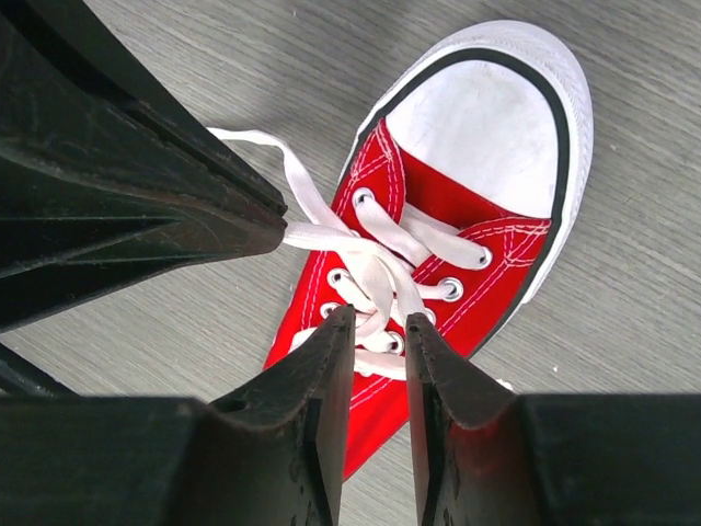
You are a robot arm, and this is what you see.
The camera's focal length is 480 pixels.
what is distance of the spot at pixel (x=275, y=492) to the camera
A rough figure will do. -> Its depth is about 6 centimeters.
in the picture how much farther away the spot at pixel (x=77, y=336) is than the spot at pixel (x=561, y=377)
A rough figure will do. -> Around 11 centimeters deeper.
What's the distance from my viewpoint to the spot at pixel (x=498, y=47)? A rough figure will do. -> The depth is 14 centimeters.
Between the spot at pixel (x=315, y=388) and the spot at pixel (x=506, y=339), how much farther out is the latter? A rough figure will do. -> 13 centimeters.
